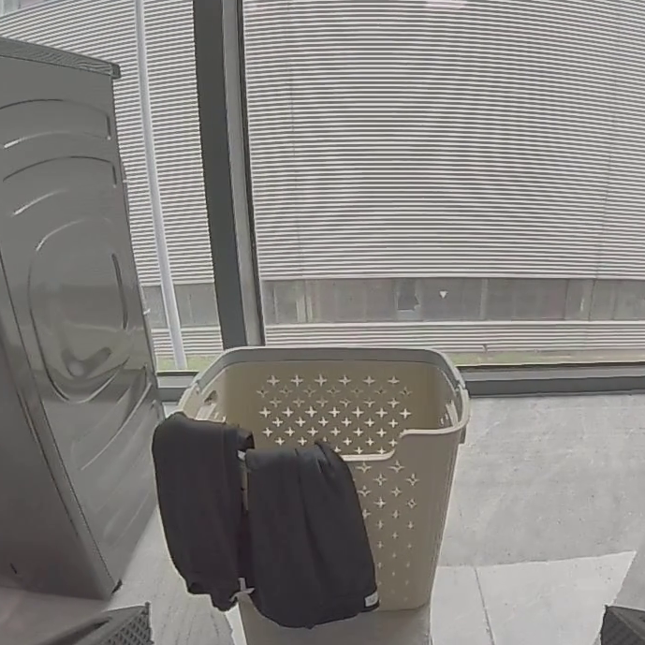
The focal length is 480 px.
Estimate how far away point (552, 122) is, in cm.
113.0
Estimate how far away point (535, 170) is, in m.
1.19
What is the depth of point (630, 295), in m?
1.34
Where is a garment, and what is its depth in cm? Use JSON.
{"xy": [309, 535], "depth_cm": 57.6}
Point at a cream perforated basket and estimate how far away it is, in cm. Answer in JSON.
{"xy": [390, 410], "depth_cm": 81.8}
